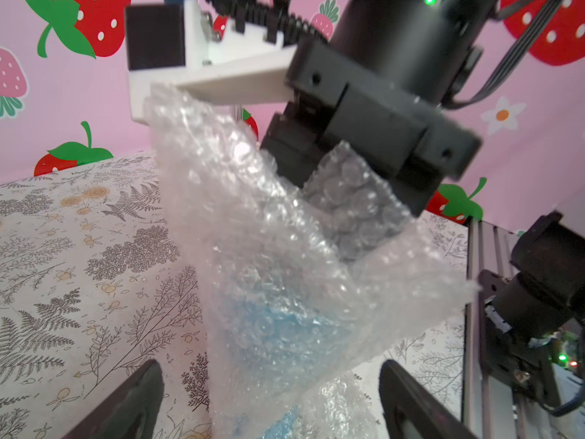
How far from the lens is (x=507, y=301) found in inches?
13.20

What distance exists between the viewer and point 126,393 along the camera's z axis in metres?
0.07

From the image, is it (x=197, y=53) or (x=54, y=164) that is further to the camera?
(x=54, y=164)

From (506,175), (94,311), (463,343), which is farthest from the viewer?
(506,175)

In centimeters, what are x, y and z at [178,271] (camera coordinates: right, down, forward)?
(-14.9, 6.4, 31.3)

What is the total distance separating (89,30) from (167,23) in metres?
0.52

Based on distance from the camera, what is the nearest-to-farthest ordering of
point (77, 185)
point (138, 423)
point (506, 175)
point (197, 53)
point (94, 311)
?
point (138, 423) < point (197, 53) < point (94, 311) < point (77, 185) < point (506, 175)

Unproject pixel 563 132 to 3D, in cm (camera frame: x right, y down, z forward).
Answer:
(48.6, -14.7, 48.8)

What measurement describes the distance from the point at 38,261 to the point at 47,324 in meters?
0.10

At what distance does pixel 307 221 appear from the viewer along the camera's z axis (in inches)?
2.99

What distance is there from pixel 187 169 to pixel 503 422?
364mm

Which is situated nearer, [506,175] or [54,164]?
[54,164]

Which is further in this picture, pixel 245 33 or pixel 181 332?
pixel 181 332

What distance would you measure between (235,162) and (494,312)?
0.42m

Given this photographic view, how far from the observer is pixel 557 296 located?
29.4 cm

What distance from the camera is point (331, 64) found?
3.16 inches

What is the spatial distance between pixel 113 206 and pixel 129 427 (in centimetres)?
40.9

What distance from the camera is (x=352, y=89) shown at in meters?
0.08

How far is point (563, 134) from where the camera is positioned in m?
0.49

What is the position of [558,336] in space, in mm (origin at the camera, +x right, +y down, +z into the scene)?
(350, 144, 349)

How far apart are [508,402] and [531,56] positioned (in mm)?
515

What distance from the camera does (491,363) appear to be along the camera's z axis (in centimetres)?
29.7

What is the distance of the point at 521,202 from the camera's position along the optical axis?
55.6 centimetres
